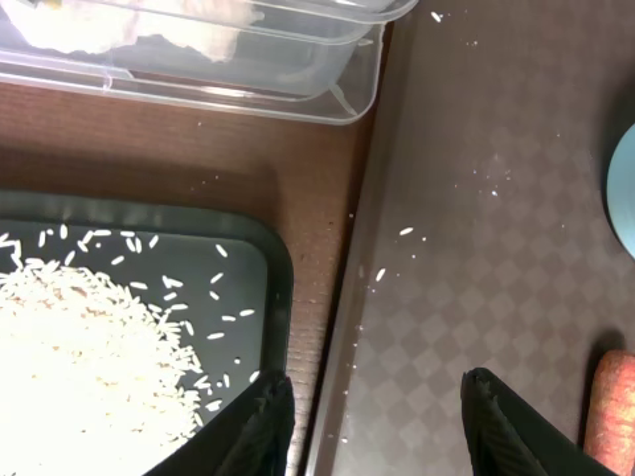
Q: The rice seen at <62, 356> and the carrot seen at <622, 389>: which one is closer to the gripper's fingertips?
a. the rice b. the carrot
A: a. the rice
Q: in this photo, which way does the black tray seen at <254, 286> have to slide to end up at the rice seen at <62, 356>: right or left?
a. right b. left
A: b. left
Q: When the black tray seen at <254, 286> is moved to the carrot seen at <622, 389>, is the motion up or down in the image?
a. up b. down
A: b. down
